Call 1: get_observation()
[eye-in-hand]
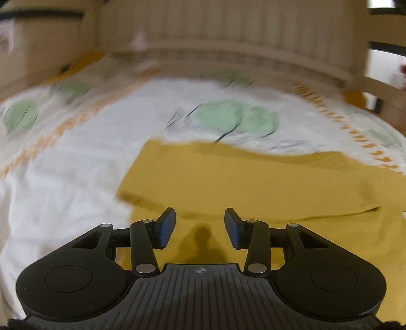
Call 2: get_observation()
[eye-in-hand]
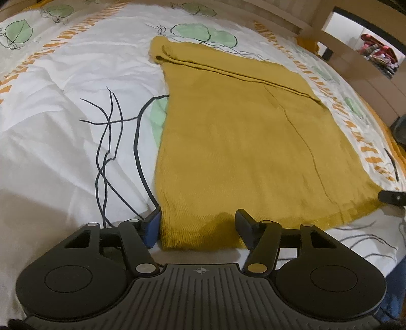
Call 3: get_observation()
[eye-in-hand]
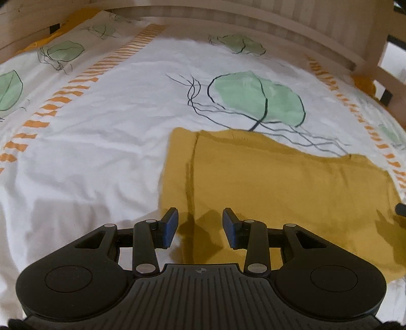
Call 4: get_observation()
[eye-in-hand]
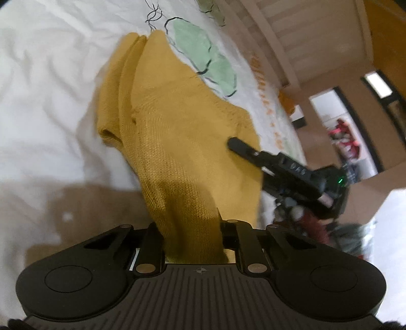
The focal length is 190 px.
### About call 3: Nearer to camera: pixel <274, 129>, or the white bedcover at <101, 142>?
white bedcover at <101, 142>

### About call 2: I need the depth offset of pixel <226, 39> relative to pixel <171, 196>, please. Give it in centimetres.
40.0

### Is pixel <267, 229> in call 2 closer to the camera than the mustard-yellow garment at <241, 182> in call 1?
Yep.

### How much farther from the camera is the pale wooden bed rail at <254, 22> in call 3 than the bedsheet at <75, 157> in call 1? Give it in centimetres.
55.2

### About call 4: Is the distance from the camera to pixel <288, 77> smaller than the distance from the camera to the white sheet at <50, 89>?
Nope.

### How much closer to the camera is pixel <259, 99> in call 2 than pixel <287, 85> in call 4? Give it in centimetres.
99.0

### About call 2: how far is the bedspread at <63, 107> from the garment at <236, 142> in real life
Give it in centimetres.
20.8

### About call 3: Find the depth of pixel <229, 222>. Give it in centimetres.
11.6

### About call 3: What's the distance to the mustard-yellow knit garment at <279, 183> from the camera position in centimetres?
22.5

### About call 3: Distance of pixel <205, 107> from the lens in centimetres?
34.9

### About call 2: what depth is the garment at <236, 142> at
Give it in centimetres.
22.5

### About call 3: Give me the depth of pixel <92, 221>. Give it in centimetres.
16.3

